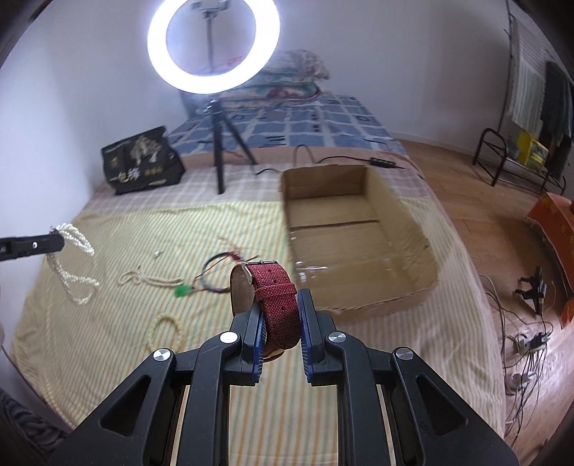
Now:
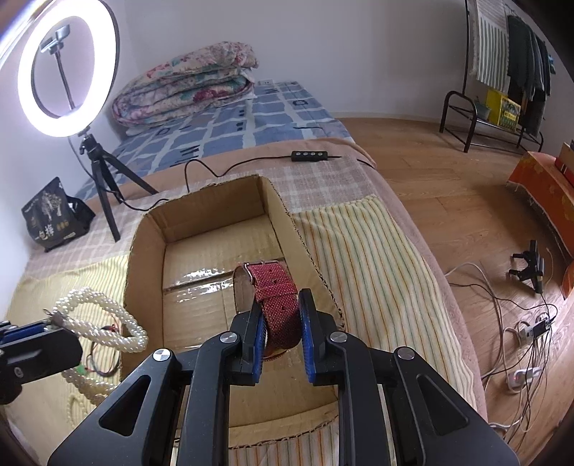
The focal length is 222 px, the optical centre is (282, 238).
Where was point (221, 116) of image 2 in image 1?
[295, 115]
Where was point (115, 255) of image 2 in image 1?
[229, 201]
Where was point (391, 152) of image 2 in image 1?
[429, 175]
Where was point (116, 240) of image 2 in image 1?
[221, 192]
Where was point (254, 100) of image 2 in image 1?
[321, 108]
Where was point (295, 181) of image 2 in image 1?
hidden
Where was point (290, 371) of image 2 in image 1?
[391, 282]
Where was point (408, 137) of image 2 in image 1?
[445, 165]
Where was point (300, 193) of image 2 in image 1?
hidden
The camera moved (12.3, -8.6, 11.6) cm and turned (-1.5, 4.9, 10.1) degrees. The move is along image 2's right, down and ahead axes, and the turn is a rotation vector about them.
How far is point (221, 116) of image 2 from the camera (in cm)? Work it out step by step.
Match in image 1: (295, 115)
Lens distortion: too large to triangulate
Depth: about 75.3 cm
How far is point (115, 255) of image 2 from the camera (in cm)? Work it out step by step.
Match in image 1: (229, 201)
Lens distortion: too large to triangulate
Depth: about 28.9 cm
